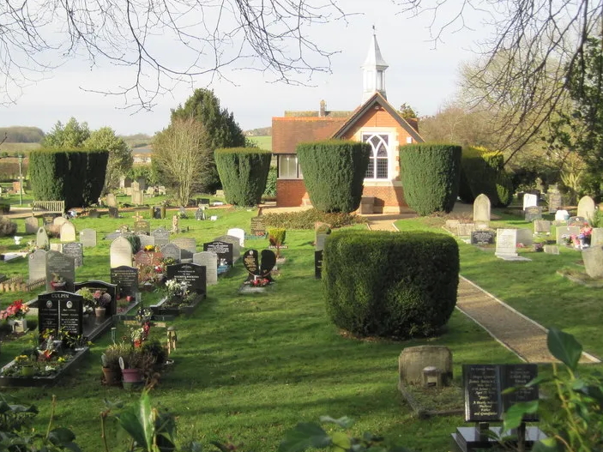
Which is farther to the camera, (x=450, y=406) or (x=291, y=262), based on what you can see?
(x=291, y=262)

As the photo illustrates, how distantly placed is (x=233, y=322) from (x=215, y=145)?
41907 mm

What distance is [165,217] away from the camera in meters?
36.9

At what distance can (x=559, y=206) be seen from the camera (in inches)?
1395

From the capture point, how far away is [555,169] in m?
6.44

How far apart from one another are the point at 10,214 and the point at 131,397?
3011 centimetres

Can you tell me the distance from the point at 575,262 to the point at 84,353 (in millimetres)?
14726

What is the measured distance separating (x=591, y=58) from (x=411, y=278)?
7066 mm

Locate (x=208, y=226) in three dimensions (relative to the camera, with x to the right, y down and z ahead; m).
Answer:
(-4.27, 0.00, 32.63)

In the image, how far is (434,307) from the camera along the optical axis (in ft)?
40.6

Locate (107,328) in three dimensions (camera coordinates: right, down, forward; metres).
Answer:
(-3.71, 1.97, 13.52)

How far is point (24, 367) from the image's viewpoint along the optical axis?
10363 mm

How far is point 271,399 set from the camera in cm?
950

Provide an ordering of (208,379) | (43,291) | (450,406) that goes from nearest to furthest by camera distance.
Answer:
(450,406), (208,379), (43,291)

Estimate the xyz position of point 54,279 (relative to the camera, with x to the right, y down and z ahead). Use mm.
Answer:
(-5821, 1252, 16596)

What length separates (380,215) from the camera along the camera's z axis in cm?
3505

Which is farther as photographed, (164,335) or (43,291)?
(43,291)

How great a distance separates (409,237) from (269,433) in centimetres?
538

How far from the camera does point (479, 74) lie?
16.5ft

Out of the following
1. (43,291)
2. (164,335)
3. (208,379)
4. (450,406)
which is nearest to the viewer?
(450,406)

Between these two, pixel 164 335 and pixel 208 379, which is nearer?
pixel 208 379

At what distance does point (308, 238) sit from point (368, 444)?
25.7 meters

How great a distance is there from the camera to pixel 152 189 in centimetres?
5173
